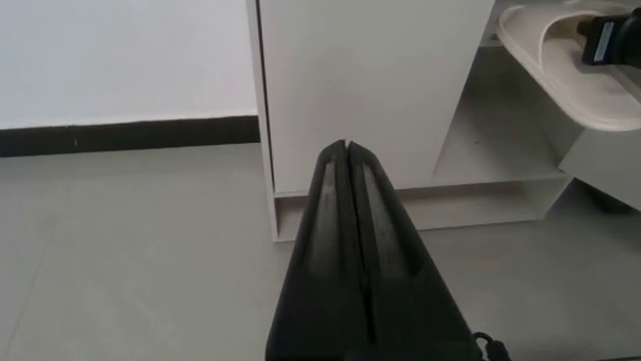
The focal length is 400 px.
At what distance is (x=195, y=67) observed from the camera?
2.555 feet

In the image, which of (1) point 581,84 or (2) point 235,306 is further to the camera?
(2) point 235,306

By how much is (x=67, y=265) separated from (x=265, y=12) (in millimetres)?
615

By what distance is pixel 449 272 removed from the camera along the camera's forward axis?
767 mm

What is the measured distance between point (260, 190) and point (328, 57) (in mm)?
419

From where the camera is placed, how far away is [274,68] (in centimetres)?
47.8

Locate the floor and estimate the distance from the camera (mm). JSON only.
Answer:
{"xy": [109, 266], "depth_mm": 733}

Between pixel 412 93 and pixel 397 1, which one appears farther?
pixel 412 93

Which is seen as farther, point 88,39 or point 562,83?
point 88,39

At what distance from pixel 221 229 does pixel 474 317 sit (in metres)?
0.500

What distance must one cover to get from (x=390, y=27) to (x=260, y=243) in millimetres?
480

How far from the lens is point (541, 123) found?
795mm

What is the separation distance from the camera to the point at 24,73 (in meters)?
0.736

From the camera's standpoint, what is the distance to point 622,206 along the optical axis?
853mm

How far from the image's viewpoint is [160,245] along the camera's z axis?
0.762 meters

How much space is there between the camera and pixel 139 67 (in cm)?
76.2

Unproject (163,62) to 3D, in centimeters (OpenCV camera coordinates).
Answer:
(-30.6, -22.9, 76.1)

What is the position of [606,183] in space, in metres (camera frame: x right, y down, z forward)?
(0.496, 0.005, 0.689)
